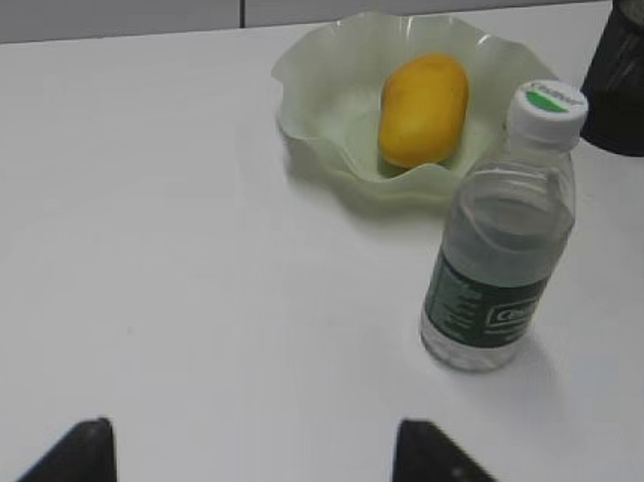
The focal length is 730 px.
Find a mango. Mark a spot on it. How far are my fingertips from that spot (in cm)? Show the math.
Where the fingertips would meet: pixel (248, 469), depth ≈ 12.0 cm
Mango: pixel (426, 93), depth ≈ 53.6 cm
Ahead = object depth - fingertip depth = 53.6 - 12.0 = 41.6 cm
Right of the fingertips ≈ 13.6 cm
Down from the fingertips ≈ -16.4 cm
Straight-line distance = sqrt(ahead^2 + right^2 + down^2) = sqrt(41.6^2 + 13.6^2 + (-16.4)^2) = 46.7 cm
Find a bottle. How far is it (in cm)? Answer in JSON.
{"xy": [509, 223], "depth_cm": 35.1}
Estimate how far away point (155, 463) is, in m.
0.389
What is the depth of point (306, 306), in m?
0.463
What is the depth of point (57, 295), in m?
0.470
